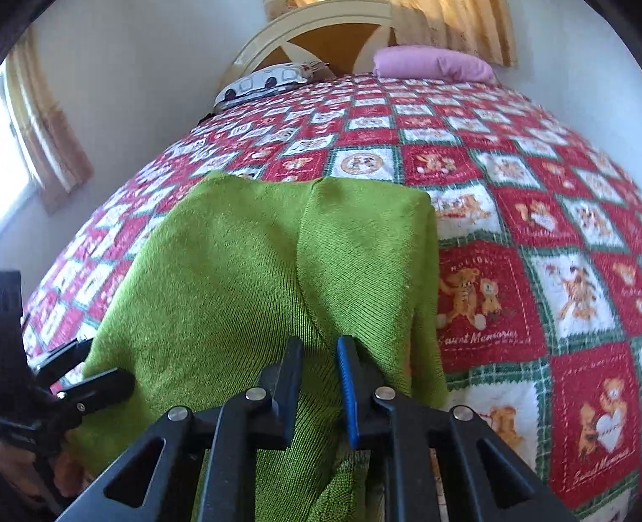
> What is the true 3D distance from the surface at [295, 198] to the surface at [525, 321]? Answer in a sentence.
Measured point to point, the surface at [295, 198] and the surface at [525, 321] are 18.4cm apart.
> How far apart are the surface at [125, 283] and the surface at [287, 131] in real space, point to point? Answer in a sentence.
Measured point to point, the surface at [125, 283] and the surface at [287, 131] are 43.7cm apart.
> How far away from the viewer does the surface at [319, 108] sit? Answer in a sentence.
Measured from the camera, the surface at [319, 108] is 60.4cm away.
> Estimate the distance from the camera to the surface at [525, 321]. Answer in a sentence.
The surface at [525, 321] has a depth from the camera of 11.5cm.
